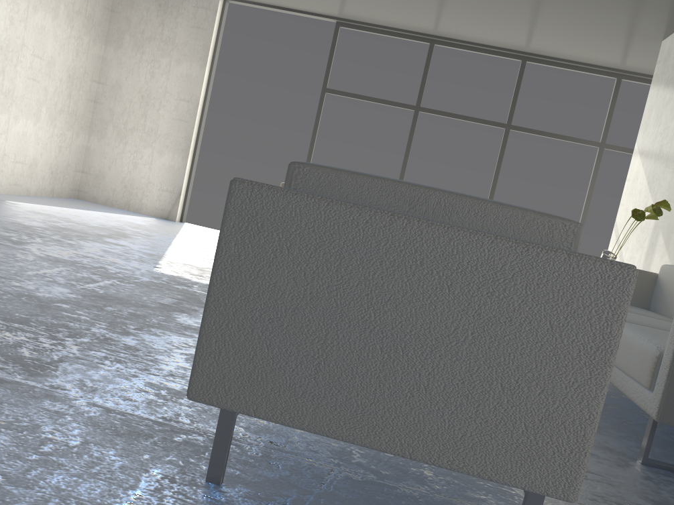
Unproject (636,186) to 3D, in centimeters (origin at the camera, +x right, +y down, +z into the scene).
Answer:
(243, -54, 482)

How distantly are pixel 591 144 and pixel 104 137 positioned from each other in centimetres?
522

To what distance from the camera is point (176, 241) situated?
4818mm

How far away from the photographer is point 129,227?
16.7ft

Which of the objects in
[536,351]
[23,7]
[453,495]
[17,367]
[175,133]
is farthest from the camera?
[175,133]

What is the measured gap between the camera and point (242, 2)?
6.43m

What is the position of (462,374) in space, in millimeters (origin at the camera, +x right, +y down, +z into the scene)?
(226, 220, 1070)

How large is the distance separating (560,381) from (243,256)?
0.62 metres

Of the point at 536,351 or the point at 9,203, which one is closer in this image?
the point at 536,351

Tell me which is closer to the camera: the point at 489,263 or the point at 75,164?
the point at 489,263

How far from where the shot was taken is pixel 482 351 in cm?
106

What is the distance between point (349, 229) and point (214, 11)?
19.7 ft

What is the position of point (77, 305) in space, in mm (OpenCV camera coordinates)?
(-979, 200, 2243)

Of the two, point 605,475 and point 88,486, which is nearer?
point 88,486

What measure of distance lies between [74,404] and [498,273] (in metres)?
1.00

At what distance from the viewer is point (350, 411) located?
110 cm

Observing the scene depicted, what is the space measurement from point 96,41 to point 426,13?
3513 millimetres

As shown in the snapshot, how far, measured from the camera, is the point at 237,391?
1128mm

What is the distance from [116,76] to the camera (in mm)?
6541

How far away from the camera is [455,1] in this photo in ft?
16.8

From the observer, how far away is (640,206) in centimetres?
462

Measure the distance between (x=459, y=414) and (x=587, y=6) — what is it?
4534 mm

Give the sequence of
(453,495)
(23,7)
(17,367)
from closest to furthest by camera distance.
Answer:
1. (453,495)
2. (17,367)
3. (23,7)
